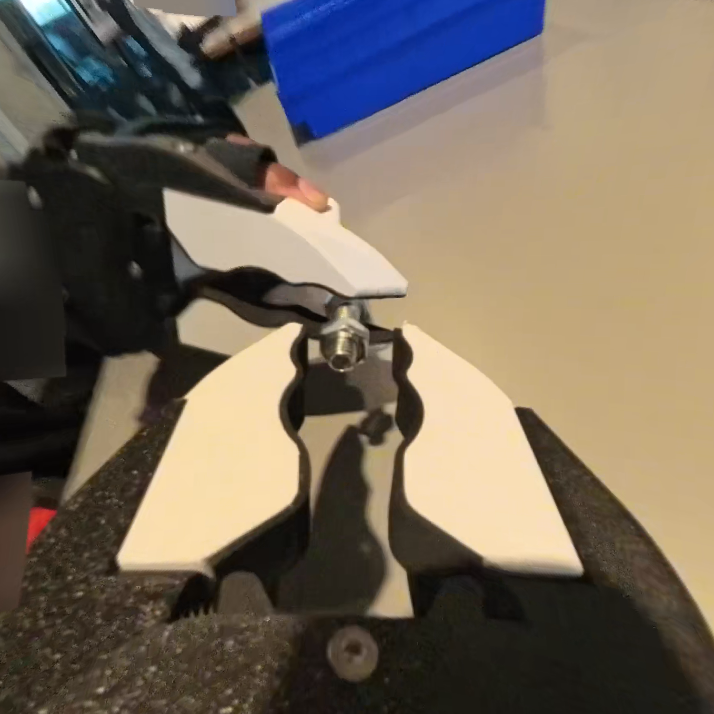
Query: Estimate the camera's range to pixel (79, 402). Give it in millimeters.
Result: 310 mm, roughly.
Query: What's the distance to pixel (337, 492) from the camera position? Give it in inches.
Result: Depth: 7.7 in.
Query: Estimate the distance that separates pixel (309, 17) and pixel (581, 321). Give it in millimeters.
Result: 561 mm
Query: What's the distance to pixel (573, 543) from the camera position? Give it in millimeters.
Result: The depth is 65 mm.
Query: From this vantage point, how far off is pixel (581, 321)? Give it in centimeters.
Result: The depth is 21.2 cm.
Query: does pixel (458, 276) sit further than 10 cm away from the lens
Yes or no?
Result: yes
